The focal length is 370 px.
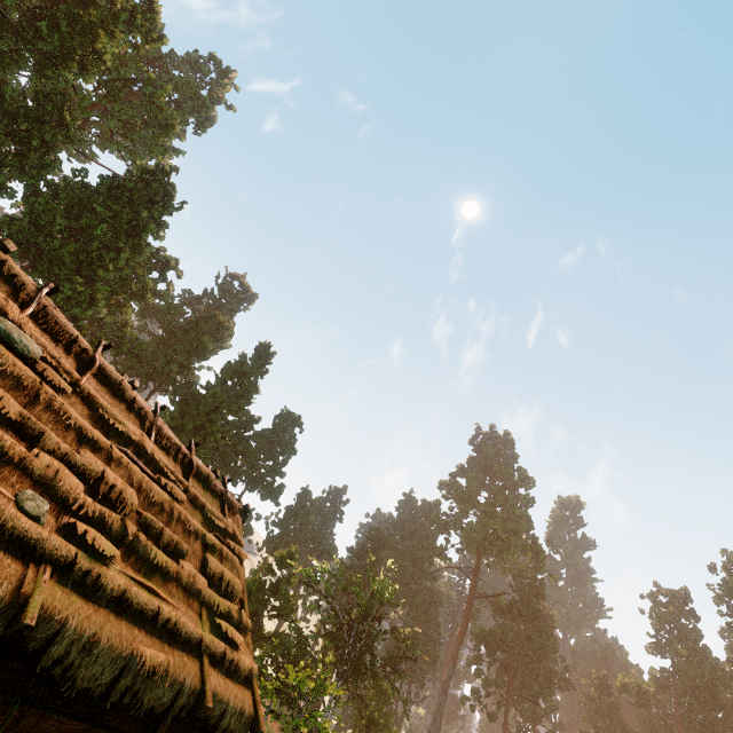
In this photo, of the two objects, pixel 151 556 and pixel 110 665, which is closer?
pixel 110 665

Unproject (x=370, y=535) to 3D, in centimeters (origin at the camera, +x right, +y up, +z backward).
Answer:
(65, -2753, -5972)

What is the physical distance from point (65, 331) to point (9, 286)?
4.23 ft

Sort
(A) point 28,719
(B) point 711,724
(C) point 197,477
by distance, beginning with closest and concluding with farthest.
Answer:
(A) point 28,719, (C) point 197,477, (B) point 711,724

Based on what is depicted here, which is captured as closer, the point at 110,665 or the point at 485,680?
the point at 110,665

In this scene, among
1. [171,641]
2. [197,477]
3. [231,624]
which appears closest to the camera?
[171,641]

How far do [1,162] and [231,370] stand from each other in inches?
1246

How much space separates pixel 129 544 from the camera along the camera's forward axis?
7262 millimetres

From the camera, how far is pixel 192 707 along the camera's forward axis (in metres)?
7.39

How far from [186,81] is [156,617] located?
2542 inches

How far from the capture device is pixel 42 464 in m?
6.17

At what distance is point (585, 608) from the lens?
259ft

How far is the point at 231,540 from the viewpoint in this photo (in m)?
11.5

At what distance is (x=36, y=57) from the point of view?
26203 mm

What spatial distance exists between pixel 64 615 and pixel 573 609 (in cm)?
10088

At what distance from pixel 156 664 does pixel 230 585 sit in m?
3.64

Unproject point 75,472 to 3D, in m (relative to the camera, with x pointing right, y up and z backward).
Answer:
(-5.52, -2.01, -6.95)

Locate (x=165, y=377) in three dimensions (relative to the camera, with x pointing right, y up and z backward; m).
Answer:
(-25.06, -1.36, -45.69)

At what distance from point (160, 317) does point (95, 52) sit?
29680 millimetres

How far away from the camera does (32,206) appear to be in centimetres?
2417

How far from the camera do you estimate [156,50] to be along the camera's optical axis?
46.8m

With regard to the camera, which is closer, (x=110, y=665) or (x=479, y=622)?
(x=110, y=665)

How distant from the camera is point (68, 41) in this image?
85.1 feet
